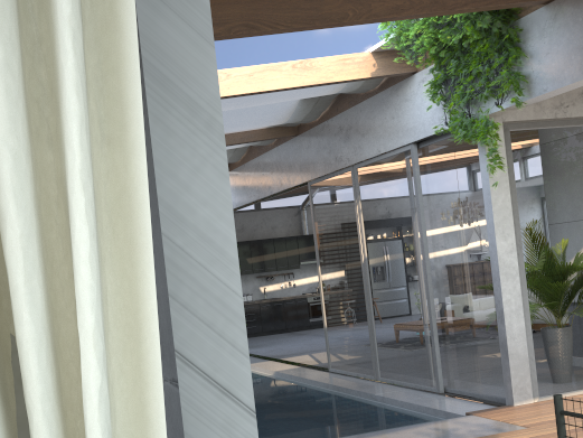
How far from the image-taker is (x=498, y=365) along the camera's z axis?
951cm

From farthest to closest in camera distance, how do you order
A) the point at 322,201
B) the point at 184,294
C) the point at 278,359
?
the point at 278,359, the point at 322,201, the point at 184,294

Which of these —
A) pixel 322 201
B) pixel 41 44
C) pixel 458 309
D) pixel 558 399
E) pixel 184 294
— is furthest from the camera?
pixel 322 201

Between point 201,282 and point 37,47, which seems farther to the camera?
point 201,282

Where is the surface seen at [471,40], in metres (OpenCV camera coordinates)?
(1.53, -1.51, 8.46)

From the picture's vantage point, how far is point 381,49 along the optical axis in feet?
33.8

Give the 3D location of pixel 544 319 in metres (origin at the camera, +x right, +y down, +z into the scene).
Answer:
(2.41, 0.96, 9.32)

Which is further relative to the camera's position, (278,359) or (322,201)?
(278,359)

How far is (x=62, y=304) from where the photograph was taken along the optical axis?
66.8 inches

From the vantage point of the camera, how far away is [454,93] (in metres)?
9.46

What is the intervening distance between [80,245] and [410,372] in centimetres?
1006

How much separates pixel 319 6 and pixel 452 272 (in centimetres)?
388

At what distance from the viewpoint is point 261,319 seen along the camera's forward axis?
77.2 feet

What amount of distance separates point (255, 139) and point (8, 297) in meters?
12.7

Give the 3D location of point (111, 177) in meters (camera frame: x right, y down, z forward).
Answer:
(-0.31, -0.07, 1.72)

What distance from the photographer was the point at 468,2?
7757 mm

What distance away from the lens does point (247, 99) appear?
10.9m

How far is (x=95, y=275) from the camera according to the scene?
1.61m

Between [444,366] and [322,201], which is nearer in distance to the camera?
[444,366]

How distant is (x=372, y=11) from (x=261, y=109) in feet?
17.3

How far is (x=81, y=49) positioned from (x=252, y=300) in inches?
882

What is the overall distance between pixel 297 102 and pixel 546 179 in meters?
4.23

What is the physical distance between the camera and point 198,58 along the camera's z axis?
186 centimetres
